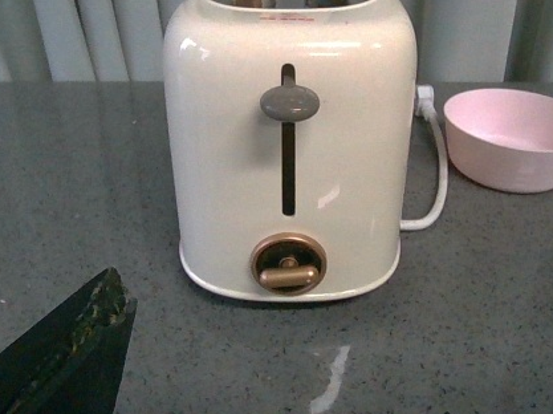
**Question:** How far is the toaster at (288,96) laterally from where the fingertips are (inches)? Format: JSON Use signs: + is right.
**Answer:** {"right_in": -0.4}

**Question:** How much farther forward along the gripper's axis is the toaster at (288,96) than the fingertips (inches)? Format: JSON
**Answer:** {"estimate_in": 4.7}

